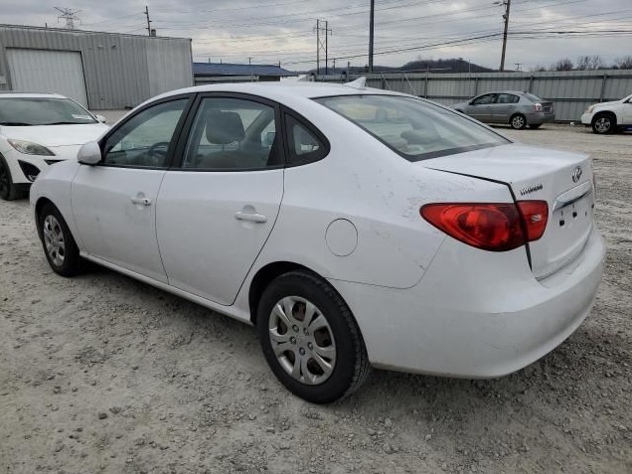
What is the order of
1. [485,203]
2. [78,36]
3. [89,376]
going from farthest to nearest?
1. [78,36]
2. [89,376]
3. [485,203]

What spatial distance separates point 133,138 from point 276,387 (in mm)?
2065

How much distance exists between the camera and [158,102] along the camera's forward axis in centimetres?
353

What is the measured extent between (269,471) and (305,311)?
728 millimetres

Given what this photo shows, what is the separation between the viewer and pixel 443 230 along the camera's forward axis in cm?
209

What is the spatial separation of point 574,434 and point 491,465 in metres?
0.48

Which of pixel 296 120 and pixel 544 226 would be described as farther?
pixel 296 120

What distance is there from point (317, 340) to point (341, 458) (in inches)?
21.3

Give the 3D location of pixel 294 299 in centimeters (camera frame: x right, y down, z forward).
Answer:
(-11, 31, 257)

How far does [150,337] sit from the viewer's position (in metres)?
3.47

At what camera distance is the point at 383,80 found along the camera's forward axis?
29.5m

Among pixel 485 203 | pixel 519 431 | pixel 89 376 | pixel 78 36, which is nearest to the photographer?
pixel 485 203

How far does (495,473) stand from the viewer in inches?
87.4

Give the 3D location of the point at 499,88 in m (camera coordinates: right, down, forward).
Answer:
(8.71, -7.04, 24.77)

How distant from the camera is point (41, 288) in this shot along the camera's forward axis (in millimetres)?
4292

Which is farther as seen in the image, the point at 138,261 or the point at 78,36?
the point at 78,36

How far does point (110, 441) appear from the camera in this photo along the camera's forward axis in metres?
2.46

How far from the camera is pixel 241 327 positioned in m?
3.60

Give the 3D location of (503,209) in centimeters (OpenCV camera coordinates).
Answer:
(75, -11, 209)

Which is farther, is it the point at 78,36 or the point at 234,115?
the point at 78,36

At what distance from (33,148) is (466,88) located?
22.8 metres

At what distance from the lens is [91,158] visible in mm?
3705

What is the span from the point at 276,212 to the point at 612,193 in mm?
6475
